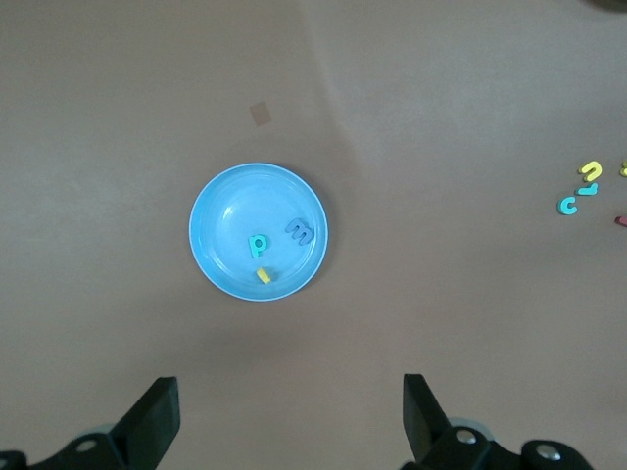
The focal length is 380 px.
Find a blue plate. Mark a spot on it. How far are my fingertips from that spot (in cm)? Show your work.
Where the fingertips would meet: at (292, 382), depth ≈ 16.4 cm
Blue plate: at (220, 211), depth ≈ 55.3 cm
Ahead = object depth − fingertip depth = 55.3 − 16.4 = 38.9 cm
Right of the fingertips ≈ -12.9 cm
Down from the fingertips ≈ -10.3 cm
Distance = √(ahead² + right² + down²) = √(38.9² + (-12.9)² + (-10.3)²) = 42.3 cm
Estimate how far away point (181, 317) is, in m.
0.587
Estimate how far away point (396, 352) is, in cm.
58.4
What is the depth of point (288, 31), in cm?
51.9
